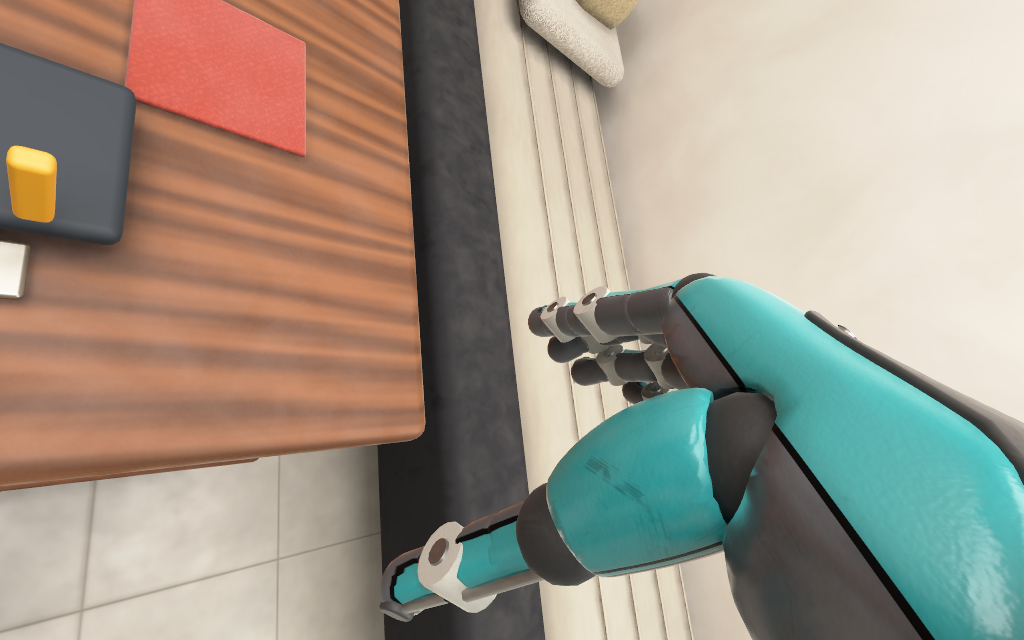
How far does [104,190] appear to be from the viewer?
22.1 centimetres

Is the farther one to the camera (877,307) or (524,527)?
(877,307)

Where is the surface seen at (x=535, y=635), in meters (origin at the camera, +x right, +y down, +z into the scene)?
(0.041, 0.551, 0.787)

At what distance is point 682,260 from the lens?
1.423 meters

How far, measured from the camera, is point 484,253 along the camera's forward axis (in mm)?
936

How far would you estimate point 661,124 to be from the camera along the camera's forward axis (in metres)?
1.520

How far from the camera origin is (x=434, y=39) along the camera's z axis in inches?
39.14

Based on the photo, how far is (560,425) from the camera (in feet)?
3.388

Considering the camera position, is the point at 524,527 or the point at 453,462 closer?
the point at 524,527

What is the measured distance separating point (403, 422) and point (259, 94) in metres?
0.249

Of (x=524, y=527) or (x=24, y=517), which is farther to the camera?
(x=24, y=517)

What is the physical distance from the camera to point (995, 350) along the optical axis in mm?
929

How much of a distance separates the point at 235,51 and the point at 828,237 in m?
1.309

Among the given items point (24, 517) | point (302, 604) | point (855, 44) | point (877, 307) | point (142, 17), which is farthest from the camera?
point (855, 44)

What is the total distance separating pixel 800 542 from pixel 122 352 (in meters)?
0.291

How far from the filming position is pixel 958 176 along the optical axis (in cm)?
99.2

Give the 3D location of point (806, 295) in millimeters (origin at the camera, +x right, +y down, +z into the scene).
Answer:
(768, -64, 1176)

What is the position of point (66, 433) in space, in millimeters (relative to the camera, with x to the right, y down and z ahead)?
(-205, 52, 207)

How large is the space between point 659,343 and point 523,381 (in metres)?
0.923

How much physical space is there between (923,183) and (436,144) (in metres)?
1.104

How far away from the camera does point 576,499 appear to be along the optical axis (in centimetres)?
6.0

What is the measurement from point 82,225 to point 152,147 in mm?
73

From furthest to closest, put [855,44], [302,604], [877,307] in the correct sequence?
[855,44]
[877,307]
[302,604]
